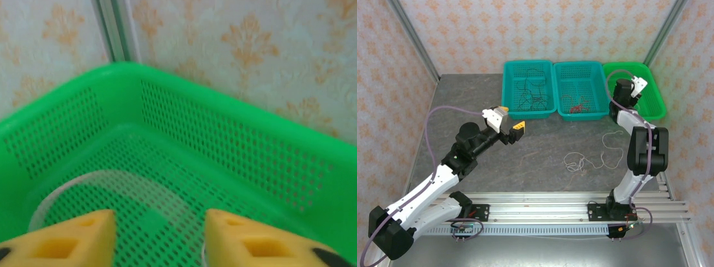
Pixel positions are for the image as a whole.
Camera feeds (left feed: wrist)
[INFO] side shift to align with the bright green perforated basket near 222,135 (cm; use signs: + is right): +7.1
[INFO] tool tip to the bright green perforated basket near 222,135 along axis (cm): 18.6
